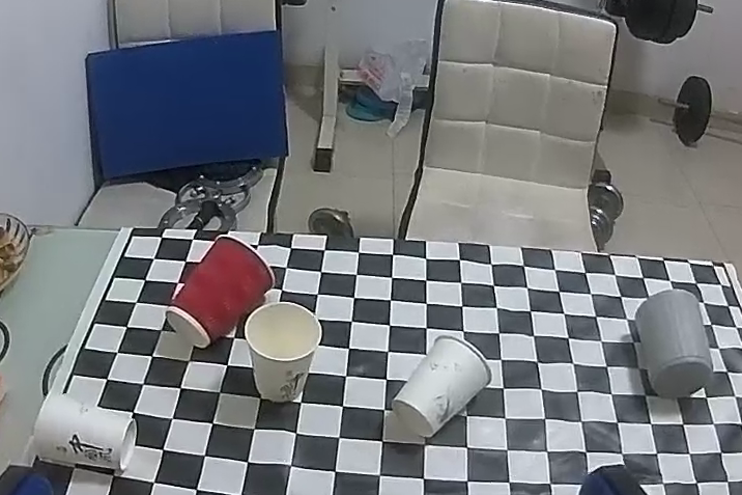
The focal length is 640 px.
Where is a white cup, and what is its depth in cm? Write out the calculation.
Position in the image: (440, 386)
Edges: (402, 424), (475, 348)
Size in the image = sqrt((475 - 402)^2 + (424 - 348)^2) = 105 px
Real size ≈ 10.6 cm
Distance = focal length * real size / size in the image = 640 * 10.6 / 105 = 64.6 cm
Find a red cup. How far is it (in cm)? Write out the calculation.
Position in the image: (221, 291)
Edges: (184, 338), (256, 251)
Size in the image = sqrt((256 - 184)^2 + (338 - 251)^2) = 113 px
Real size ≈ 12.5 cm
Distance = focal length * real size / size in the image = 640 * 12.5 / 113 = 70.8 cm
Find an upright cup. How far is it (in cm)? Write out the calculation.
Position in the image: (280, 350)
Edges: (259, 395), (292, 303)
Size in the image = sqrt((292 - 259)^2 + (395 - 303)^2) = 98 px
Real size ≈ 10.2 cm
Distance = focal length * real size / size in the image = 640 * 10.2 / 98 = 66.6 cm
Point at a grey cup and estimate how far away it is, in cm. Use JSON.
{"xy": [671, 345], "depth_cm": 63.0}
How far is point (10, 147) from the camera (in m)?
1.035
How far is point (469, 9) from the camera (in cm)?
122.7
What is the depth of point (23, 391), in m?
0.680
